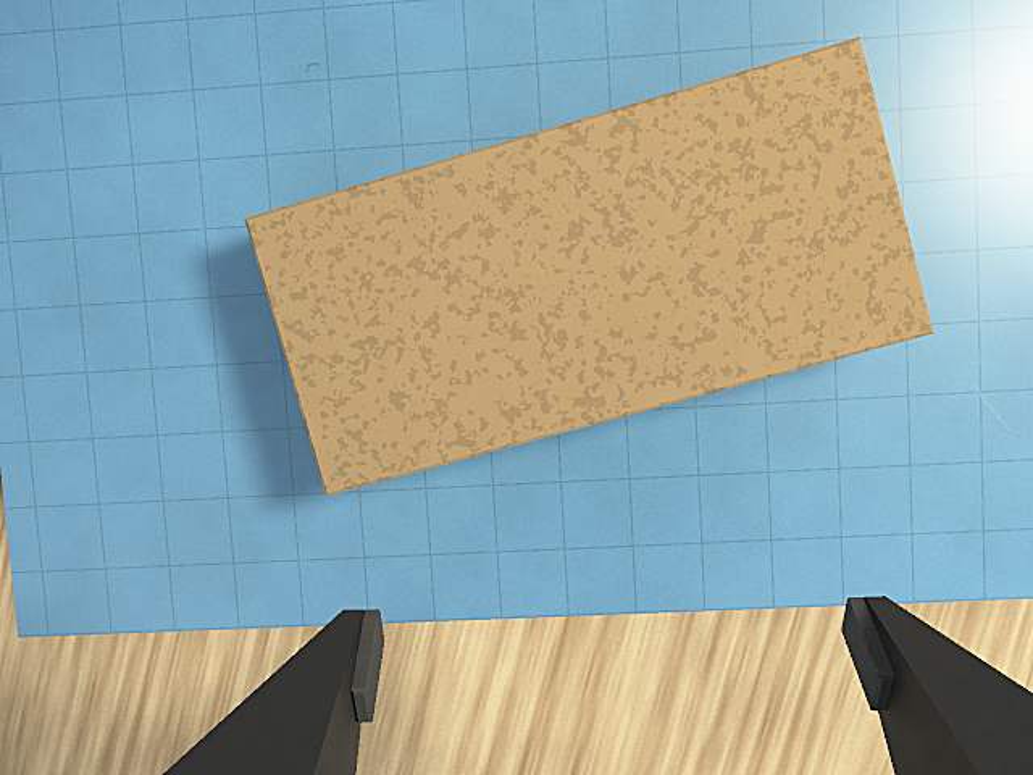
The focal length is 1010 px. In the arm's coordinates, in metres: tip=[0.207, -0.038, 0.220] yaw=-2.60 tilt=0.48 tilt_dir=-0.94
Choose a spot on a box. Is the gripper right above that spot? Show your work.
Box: pixel (593, 270)
Spot straight below the gripper: (597, 464)
Gap right in the picture ~ 0.000 m
Gap up in the picture ~ 0.050 m
Picture right, in the arm's axes = (cos(yaw), sin(yaw)) = (cos(-2.60), sin(-2.60)) = (-0.857, -0.516)
Picture up, in the arm's axes = (-sin(yaw), cos(yaw)) = (0.516, -0.857)
Move = gap right * picture right + gap up * picture up = 0.000 * (-0.857, -0.516) + 0.050 * (0.516, -0.857) = (0.026, -0.043) m
New position = tip + move = (0.207, -0.038) + (0.026, -0.043) = (0.233, -0.081) m
Length of the move = sqrt(0.026**2 + (-0.043)**2) = 0.050 m
Lined up (within 0.02 m)? 0.050 >= 0.02, so no
